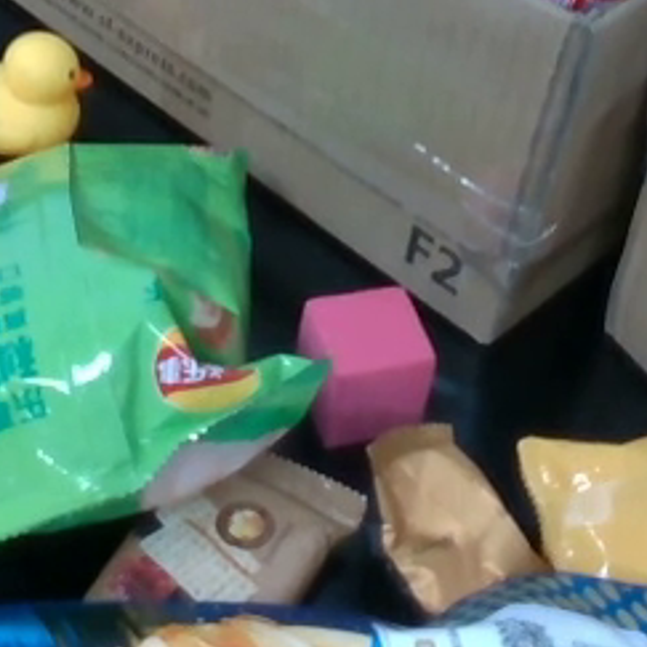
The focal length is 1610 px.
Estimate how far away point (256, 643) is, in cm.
42.5
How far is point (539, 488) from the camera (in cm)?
53.2
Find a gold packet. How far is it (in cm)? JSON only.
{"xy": [451, 536], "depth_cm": 50.4}
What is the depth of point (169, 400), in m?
0.45
